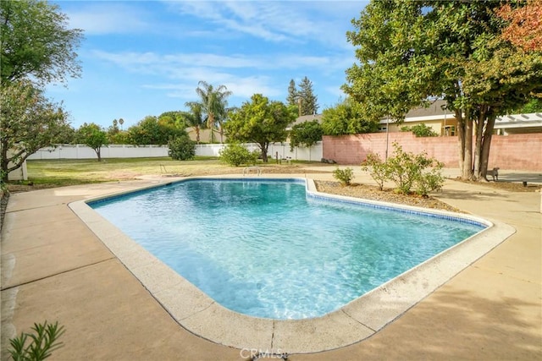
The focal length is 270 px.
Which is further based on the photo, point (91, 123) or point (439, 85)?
point (91, 123)

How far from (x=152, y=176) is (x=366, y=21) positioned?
1327 centimetres

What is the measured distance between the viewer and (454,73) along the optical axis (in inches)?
348

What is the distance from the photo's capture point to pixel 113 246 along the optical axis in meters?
4.50

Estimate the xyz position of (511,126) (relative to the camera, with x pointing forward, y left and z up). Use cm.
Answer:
(1988, -1762, 396)

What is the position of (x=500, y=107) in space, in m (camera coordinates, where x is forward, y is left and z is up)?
(10.62, -8.96, 2.85)

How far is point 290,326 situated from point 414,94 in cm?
1007

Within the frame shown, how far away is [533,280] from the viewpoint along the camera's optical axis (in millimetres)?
3311

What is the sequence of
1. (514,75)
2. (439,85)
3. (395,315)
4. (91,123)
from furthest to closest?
(91,123) → (439,85) → (514,75) → (395,315)

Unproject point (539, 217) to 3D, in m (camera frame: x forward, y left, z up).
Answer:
(6.07, -5.98, -0.83)

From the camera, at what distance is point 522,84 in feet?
27.1

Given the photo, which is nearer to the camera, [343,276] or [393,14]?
[343,276]

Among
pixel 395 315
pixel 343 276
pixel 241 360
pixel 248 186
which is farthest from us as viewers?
pixel 248 186

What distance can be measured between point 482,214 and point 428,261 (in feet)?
12.8

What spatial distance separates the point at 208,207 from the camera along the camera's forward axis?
962 centimetres

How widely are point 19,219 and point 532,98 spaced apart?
15944 millimetres

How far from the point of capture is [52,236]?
5.07 metres

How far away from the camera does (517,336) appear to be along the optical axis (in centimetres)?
231

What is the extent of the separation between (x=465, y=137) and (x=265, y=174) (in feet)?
32.1

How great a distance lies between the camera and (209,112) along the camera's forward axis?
38188 millimetres

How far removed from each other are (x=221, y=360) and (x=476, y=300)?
2683mm

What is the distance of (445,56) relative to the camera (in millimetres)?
9188
